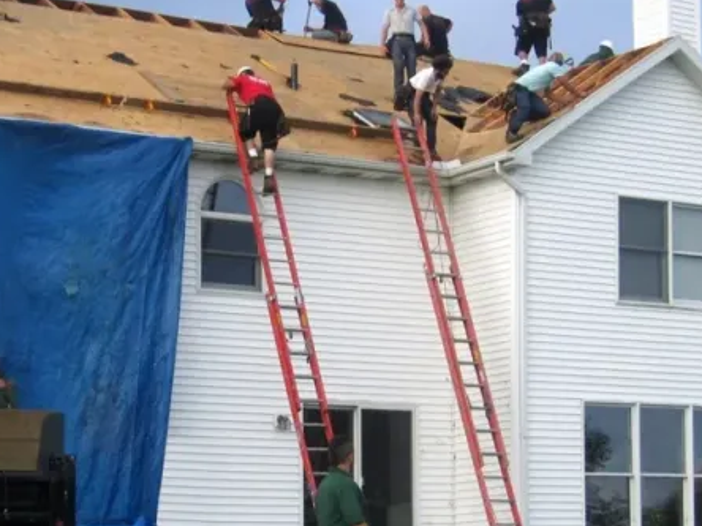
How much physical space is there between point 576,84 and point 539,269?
2850mm

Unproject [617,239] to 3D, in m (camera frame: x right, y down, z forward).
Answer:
(3.23, -0.29, 24.20)

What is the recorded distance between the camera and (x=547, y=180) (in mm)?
23594

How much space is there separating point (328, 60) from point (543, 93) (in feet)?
13.9

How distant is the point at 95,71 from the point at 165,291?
11.7 ft

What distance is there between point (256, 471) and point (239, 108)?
4.13 m

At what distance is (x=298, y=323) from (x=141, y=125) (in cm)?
281

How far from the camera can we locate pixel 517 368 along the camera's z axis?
22.9m

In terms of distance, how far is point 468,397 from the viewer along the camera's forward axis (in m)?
23.2

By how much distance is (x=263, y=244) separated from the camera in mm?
21545

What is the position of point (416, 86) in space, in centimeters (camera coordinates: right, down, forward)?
(78, -211, 2378)

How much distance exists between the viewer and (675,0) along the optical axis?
27.1 metres

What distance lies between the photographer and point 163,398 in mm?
20798

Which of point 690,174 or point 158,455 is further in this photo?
point 690,174

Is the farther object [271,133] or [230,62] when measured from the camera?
[230,62]

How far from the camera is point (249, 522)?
71.7 feet

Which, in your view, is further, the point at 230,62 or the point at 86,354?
the point at 230,62

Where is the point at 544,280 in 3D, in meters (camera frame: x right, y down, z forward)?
(2.27, 0.20, 23.39)

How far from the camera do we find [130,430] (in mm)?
20472

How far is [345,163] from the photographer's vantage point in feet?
75.0

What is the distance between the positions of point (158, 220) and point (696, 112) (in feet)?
25.0
